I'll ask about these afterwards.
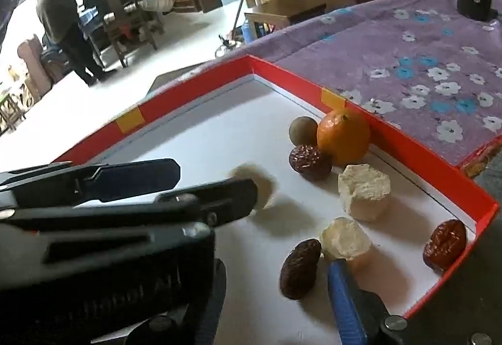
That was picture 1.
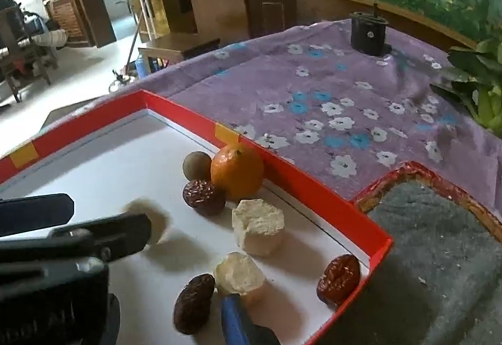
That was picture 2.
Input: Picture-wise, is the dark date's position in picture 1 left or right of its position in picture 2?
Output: right
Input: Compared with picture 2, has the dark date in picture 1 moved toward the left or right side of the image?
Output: right
